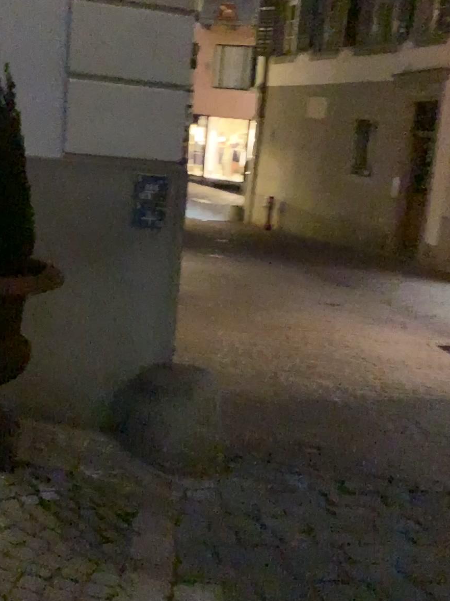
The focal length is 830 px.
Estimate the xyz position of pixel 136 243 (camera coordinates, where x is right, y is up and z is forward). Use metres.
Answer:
(-0.39, 0.25, 3.64)

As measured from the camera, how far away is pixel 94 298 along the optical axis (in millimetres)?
3678

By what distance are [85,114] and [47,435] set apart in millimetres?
1390

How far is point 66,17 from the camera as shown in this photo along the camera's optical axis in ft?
11.3

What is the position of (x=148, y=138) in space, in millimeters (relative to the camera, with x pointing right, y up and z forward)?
(-333, 706, 3598)

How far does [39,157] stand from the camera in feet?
11.5

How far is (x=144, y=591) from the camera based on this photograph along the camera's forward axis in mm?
2615

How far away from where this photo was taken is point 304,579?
2.86 meters

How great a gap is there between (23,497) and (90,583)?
0.56 metres

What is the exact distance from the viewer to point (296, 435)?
4.44 metres

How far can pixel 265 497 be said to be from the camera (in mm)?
3569

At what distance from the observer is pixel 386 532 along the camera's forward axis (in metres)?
3.31

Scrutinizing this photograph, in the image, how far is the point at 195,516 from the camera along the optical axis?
3257 mm

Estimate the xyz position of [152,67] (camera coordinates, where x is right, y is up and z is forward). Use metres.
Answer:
(-0.31, 1.00, 3.54)
